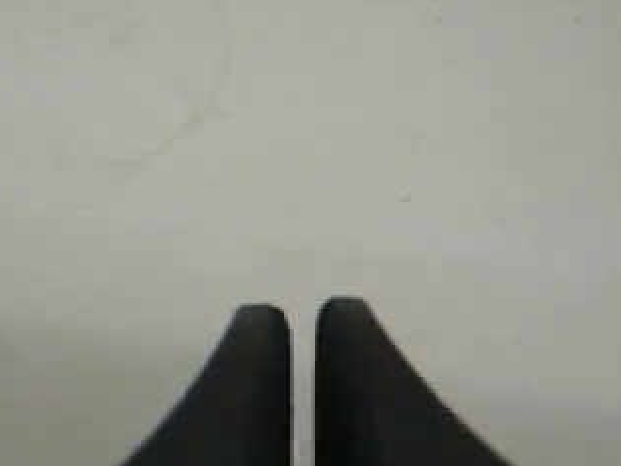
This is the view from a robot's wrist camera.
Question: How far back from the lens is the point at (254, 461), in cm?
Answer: 8.2

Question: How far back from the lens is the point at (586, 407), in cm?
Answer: 35.0

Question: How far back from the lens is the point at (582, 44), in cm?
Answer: 35.3

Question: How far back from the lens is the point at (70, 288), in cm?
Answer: 33.1

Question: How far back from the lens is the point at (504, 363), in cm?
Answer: 34.7

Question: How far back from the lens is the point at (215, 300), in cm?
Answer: 33.6

